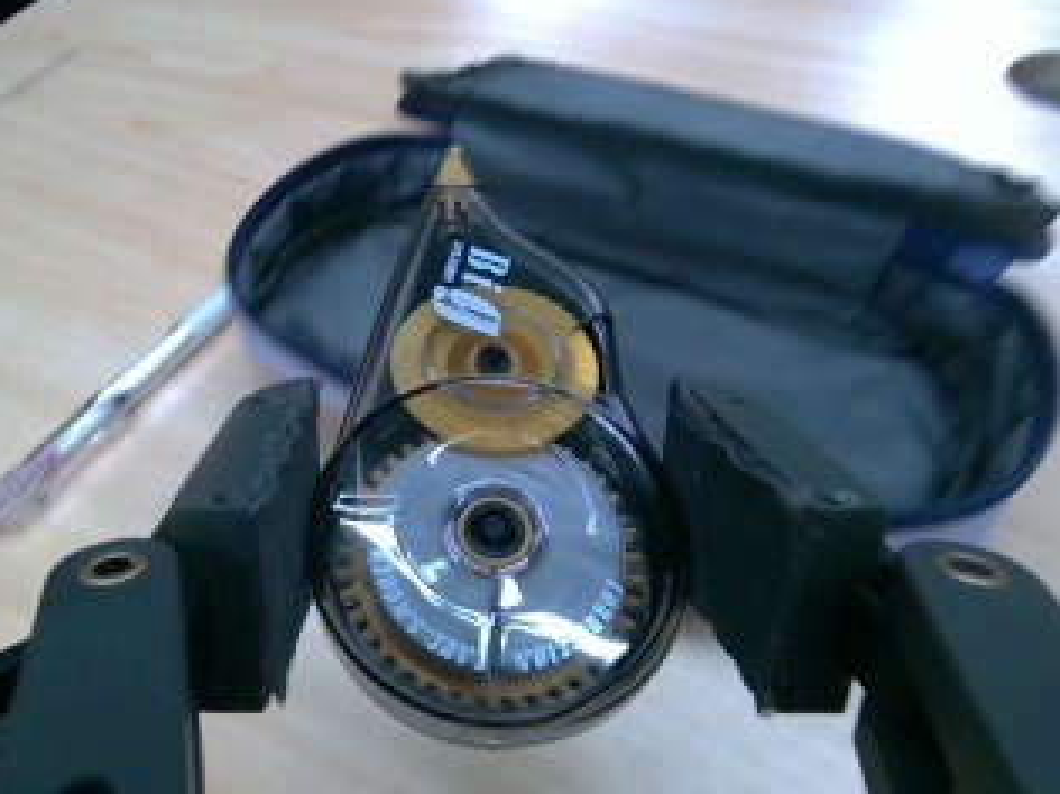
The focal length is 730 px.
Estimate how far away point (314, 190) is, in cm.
24.9
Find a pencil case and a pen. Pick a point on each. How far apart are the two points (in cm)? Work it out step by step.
Pencil case: pixel (792, 247), depth ≈ 22.1 cm
Pen: pixel (15, 499), depth ≈ 22.6 cm
Difference in the image plane ≈ 25.1 cm
Depth difference = 22.6 - 22.1 = 0.5 cm
Total distance = √(difference in the image plane² + depth difference²) = √(25.1² + 0.5²) = 25.1 cm
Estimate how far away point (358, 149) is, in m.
0.26
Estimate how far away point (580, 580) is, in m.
0.08
